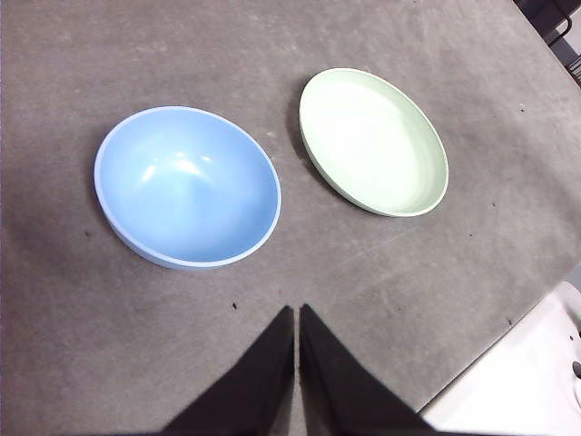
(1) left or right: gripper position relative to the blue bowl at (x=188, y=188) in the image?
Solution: Right.
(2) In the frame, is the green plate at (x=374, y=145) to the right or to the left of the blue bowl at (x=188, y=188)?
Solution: Right.
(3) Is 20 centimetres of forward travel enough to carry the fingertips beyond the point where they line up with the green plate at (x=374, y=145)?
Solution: No.
